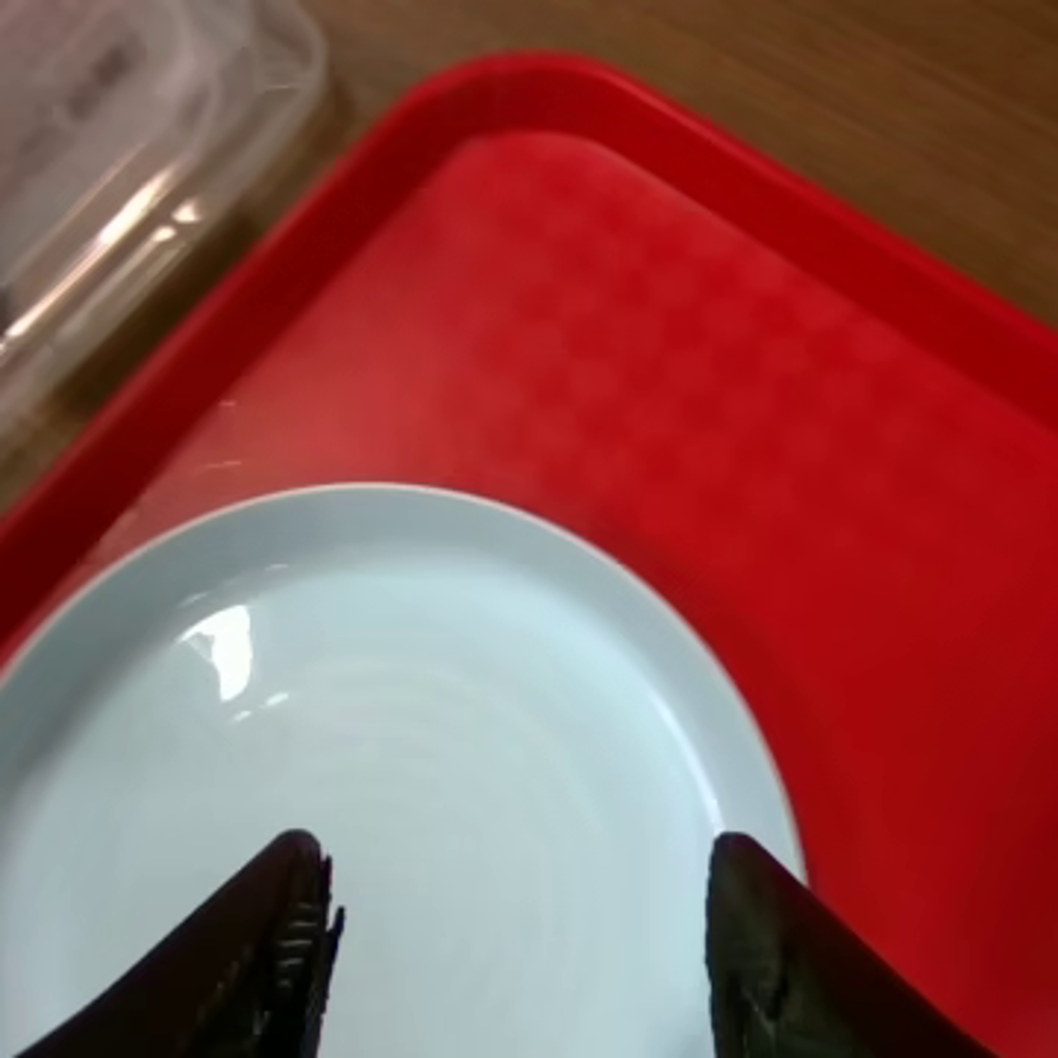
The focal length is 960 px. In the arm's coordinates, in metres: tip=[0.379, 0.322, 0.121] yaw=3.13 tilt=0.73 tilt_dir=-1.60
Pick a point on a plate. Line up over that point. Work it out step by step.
Plate: at (368, 665)
Where the gripper would land: (506, 849)
Gap right in the picture: about -0.032 m
Gap up in the picture: about 0.042 m
Picture right, in the arm's axes = (cos(yaw), sin(yaw)) = (cos(3.13), sin(3.13)) = (-1.000, 0.012)
Picture up, in the arm's axes = (-sin(yaw), cos(yaw)) = (-0.012, -1.000)
Move = gap right * picture right + gap up * picture up = -0.032 * (-1.000, 0.012) + 0.042 * (-0.012, -1.000) = (0.031, -0.042) m
New position = tip + move = (0.379, 0.322) + (0.031, -0.042) = (0.410, 0.280) m
Length of the move = sqrt(0.031^2 + (-0.042)^2) = 0.052 m
Lined up to begin with (within 0.02 m)? 0.052 >= 0.02, so no
